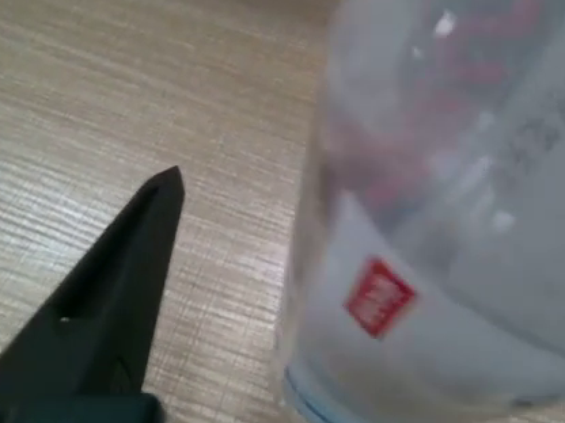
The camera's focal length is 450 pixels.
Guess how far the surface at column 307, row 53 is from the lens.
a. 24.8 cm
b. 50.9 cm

a

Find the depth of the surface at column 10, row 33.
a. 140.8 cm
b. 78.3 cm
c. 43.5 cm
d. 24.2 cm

d

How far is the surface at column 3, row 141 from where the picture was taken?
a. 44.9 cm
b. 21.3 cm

b

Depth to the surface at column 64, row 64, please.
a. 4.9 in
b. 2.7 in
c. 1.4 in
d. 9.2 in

d

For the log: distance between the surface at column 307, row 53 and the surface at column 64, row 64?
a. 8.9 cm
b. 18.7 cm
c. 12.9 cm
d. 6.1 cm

c

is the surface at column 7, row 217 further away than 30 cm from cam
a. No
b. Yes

a

